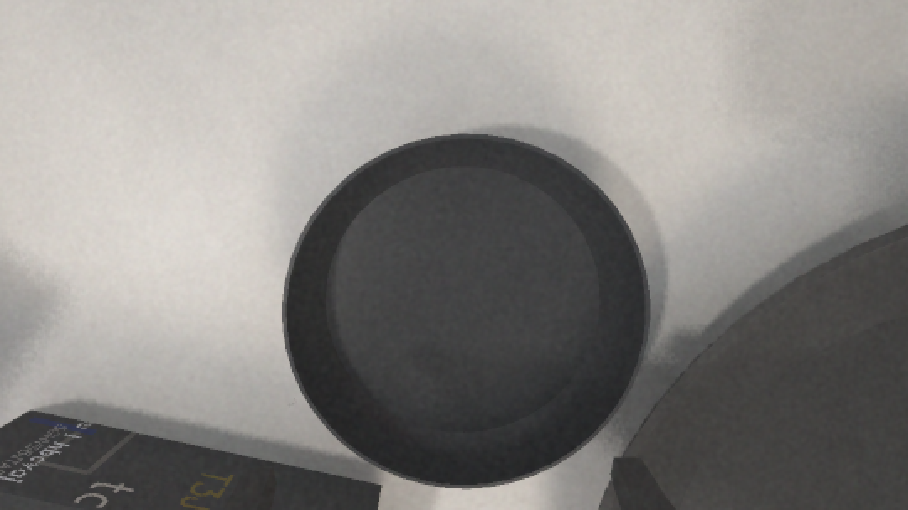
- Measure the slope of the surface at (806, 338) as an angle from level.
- 22 deg
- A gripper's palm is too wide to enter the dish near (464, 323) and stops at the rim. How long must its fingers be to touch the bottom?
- 1.8 cm
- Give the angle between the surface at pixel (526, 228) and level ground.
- 0 deg
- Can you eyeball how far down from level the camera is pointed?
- 81 deg
